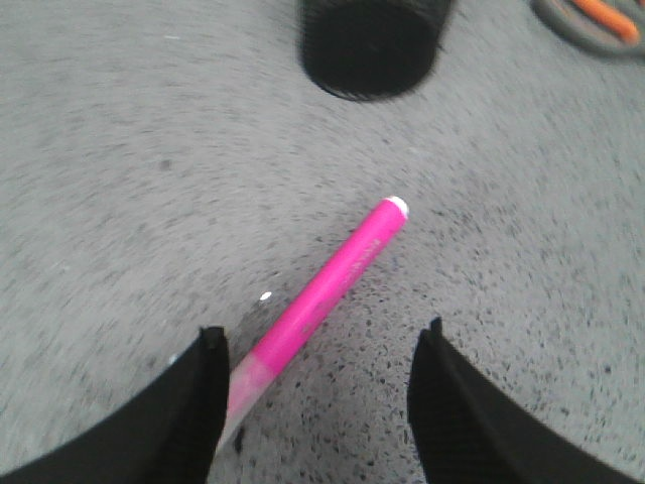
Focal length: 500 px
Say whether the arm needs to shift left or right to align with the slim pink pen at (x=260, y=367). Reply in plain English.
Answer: In this image, the slim pink pen at (x=260, y=367) sits on the gripper's left.
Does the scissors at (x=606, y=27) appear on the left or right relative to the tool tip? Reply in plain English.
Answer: To line up with the scissors at (x=606, y=27), the gripper must shift right.
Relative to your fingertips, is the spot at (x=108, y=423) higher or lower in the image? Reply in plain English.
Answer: In the image, the spot at (x=108, y=423) appears lower than the fingertips.
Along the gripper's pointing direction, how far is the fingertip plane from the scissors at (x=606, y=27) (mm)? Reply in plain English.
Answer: The remaining forward travel before the fingers are even with the scissors at (x=606, y=27) is 220 mm.
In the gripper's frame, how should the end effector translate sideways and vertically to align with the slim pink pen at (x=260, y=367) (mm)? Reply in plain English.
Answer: To line the gripper up with the slim pink pen at (x=260, y=367) in its own frame, it should move 24 mm left and 55 mm down.
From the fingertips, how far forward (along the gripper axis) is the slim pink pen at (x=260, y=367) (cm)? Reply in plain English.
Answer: The remaining forward travel before the fingers are even with the slim pink pen at (x=260, y=367) is 7.2 cm.
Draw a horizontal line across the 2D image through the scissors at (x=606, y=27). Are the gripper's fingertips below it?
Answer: Yes.
